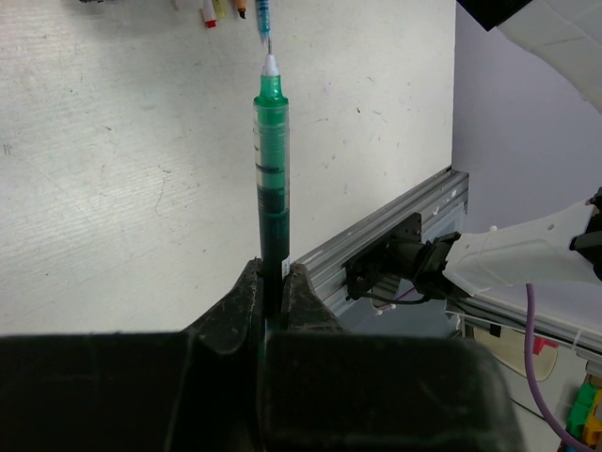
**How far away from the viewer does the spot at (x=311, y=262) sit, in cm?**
approx. 48.6 centimeters

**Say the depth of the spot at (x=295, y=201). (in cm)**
approx. 43.9 centimeters

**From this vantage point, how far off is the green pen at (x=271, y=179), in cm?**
approx. 11.4 centimeters

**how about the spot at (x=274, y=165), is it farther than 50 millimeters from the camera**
yes

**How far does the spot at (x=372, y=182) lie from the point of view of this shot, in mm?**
approx. 539 millimeters

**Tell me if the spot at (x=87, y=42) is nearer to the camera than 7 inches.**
no

